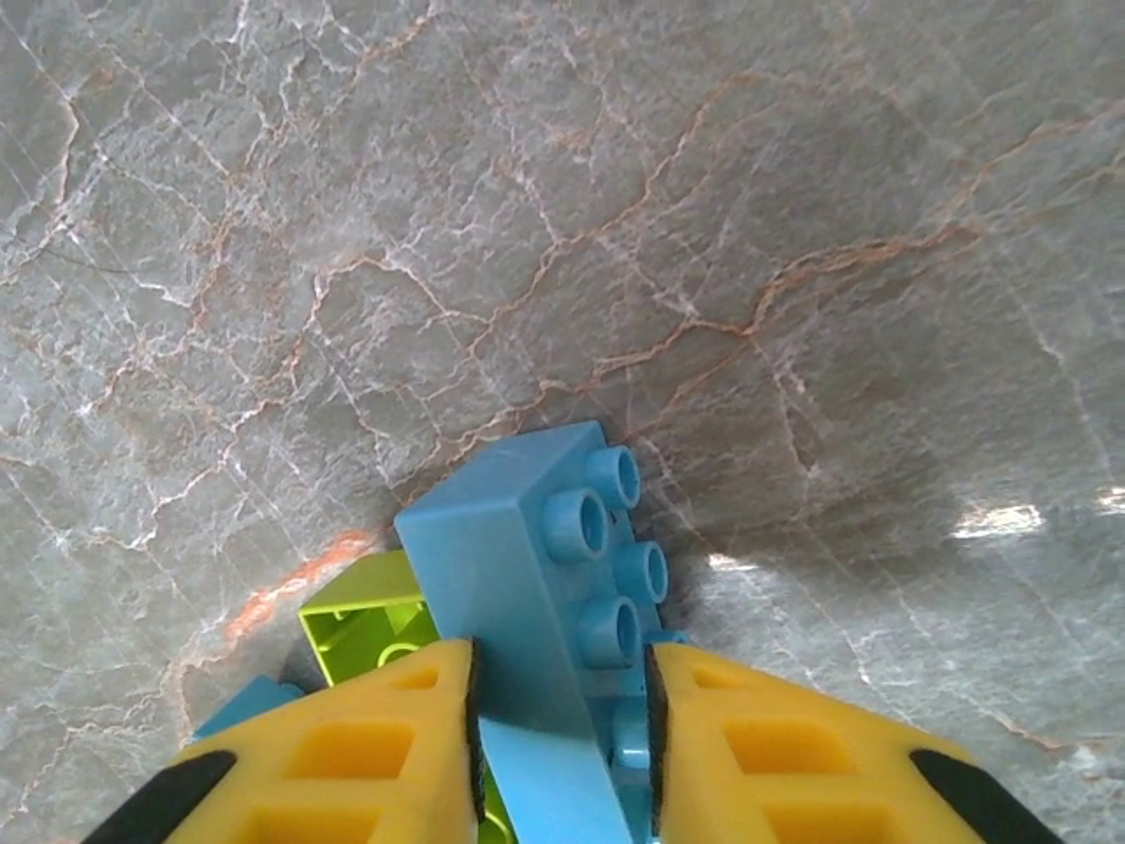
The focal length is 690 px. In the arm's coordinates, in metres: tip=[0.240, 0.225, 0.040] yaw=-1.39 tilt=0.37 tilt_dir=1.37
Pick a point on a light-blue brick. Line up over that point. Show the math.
Light-blue brick: at (529, 547)
Where the gripper would land: (572, 674)
Error right in the picture: about -0.003 m
Error up in the picture: about 0.022 m
Picture right, in the arm's axes = (cos(yaw), sin(yaw)) = (cos(-1.39), sin(-1.39)) = (0.180, -0.984)
Picture up, in the arm's axes = (-sin(yaw), cos(yaw)) = (0.984, 0.180)
Move = error right * picture right + error up * picture up = -0.003 * (0.180, -0.984) + 0.022 * (0.984, 0.180) = (0.021, 0.007) m
New position = tip + move = (0.240, 0.225) + (0.021, 0.007) = (0.261, 0.232) m
Distance to move = sqrt(0.021^2 + 0.007^2) = 0.022 m
Lined up already (within 0.02 m)? 0.022 >= 0.02, so no
